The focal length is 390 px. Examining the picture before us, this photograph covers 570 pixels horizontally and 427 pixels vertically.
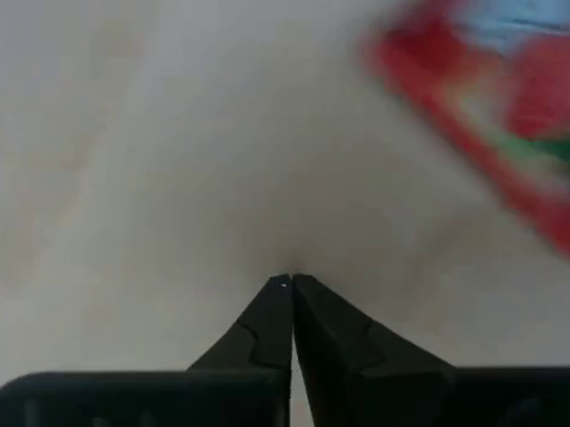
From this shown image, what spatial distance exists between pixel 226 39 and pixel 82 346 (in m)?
0.096

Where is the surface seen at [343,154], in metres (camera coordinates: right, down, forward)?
(0.014, -0.014, 0.093)

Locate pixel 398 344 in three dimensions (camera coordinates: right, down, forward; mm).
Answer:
(19, 22, 66)

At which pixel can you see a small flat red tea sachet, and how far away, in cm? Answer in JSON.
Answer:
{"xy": [518, 131], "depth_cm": 9.1}

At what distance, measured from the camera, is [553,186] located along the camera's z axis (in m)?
0.094

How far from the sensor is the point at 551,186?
9.4 centimetres

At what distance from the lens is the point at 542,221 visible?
96mm

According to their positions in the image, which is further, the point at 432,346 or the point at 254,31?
the point at 432,346

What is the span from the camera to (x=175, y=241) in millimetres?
100

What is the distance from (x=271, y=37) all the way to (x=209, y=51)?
0.047 feet

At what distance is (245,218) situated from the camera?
0.321 feet

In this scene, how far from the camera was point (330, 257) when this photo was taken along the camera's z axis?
10.0 centimetres

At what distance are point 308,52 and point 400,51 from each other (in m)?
0.020

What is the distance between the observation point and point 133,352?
0.362 feet

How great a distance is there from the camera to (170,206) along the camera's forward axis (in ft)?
0.320

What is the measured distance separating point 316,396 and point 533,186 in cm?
6.9
